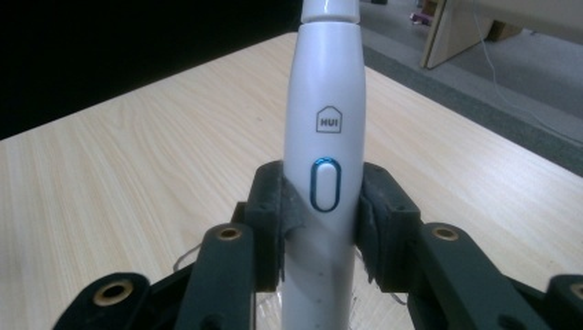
Report the depth value at the white handle at (325, 206). Use centimetres. No need to be exact. -> 9 cm
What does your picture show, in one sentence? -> It shows my dark gripper holding an upright white handle, like that of an electric toothbrush, in front of a light wooden table.
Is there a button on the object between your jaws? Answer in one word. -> Yes
How much farther into the scene does the spot at pixel (99, 135) lie than the spot at pixel (146, 211) in centimetres? No need to be exact. -> 9 cm
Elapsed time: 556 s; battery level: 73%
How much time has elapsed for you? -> 556 s
Depth-wise, how much farther is the spot at pixel (92, 162) than the spot at pixel (399, 286) in centimetres? No need to be exact. -> 28 cm
What depth would a depth sensor at the camera report for the spot at pixel (560, 17) in centimetres? No need to be exact. -> 108 cm
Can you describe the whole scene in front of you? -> My dark gripper jaws are closed around a white, rounded handle that looks like an electric toothbrush, with an oval button and a small house-shaped logo reading HUI. Behind it is a light wood-grain tabletop. Beyond the table there is a dark area on the left and a grey floor with some furniture and a thin cable on the right.
